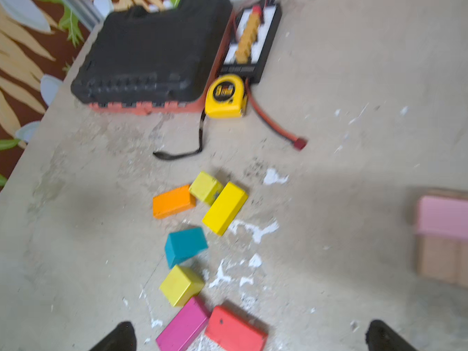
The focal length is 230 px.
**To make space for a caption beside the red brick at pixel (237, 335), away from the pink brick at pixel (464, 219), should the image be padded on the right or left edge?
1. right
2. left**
2

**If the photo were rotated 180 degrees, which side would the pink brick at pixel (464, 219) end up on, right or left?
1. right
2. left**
2

